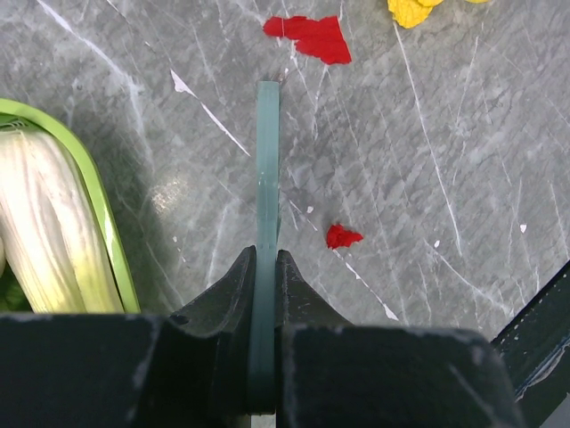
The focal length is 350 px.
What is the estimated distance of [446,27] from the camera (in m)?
0.344

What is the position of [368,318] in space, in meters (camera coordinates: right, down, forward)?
(0.087, 0.105, 0.358)

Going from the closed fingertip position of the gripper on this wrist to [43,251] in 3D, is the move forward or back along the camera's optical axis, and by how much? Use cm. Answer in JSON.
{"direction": "forward", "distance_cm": 6.2}

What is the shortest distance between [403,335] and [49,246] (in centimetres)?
23.6

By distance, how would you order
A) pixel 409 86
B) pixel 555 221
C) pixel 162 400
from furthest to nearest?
pixel 555 221, pixel 409 86, pixel 162 400

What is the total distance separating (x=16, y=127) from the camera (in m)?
0.215

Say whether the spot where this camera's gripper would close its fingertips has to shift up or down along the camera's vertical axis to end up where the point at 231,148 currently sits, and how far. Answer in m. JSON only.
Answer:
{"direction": "up", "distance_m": 0.079}

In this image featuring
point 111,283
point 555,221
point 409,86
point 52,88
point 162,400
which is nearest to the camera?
point 162,400

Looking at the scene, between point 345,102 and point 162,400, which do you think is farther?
point 345,102

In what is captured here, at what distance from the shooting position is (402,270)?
1.179ft

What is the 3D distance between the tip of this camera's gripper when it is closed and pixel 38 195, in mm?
161

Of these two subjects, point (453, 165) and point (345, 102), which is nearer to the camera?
point (345, 102)

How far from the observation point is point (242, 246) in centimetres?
32.8

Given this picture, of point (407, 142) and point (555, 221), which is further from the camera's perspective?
point (555, 221)

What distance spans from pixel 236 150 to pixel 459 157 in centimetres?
22.9

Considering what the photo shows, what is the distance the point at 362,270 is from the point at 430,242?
8.0 cm

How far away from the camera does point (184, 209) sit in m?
0.315

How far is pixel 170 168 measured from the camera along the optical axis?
1.015ft

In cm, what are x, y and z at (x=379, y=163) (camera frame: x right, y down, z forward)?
(9.5, -5.2, 34.4)

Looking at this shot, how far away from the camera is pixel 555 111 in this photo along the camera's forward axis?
375mm

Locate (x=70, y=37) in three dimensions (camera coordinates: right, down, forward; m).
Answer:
(-0.176, -0.148, 0.285)

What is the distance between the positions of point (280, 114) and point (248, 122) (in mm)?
30

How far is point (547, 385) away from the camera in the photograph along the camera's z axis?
0.403m

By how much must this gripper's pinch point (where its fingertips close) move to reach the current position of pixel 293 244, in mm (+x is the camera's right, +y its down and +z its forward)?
(15, 10, 187)

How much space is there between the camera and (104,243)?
9.09 inches

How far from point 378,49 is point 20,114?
0.975ft

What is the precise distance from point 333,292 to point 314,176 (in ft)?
0.385
